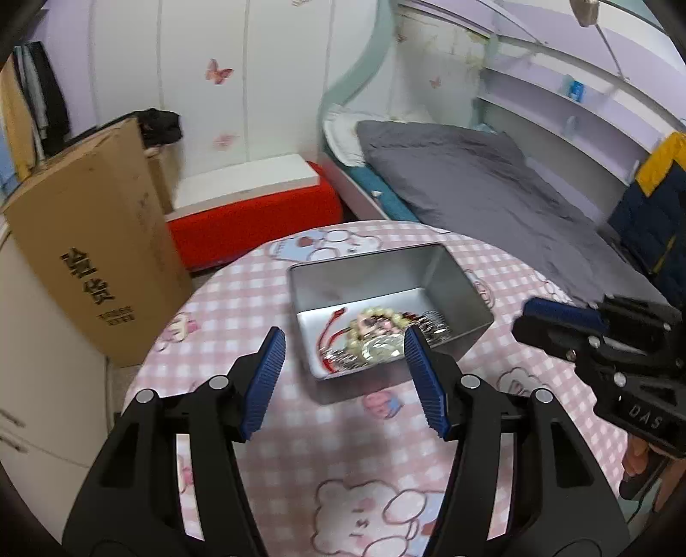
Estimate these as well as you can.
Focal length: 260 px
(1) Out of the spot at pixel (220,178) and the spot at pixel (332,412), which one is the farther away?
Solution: spot at pixel (220,178)
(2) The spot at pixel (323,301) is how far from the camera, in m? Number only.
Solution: 0.24
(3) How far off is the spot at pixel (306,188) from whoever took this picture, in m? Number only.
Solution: 1.10
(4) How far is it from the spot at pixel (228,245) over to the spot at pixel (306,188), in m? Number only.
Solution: 0.41
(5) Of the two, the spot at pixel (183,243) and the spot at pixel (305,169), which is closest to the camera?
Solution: spot at pixel (183,243)
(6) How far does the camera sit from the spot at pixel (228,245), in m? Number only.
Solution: 1.06
